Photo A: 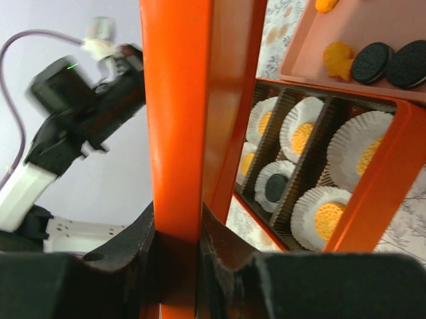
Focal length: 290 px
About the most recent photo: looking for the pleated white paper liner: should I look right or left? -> Right.
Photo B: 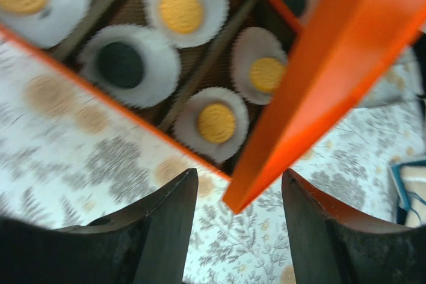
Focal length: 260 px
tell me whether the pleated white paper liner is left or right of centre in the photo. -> Left.
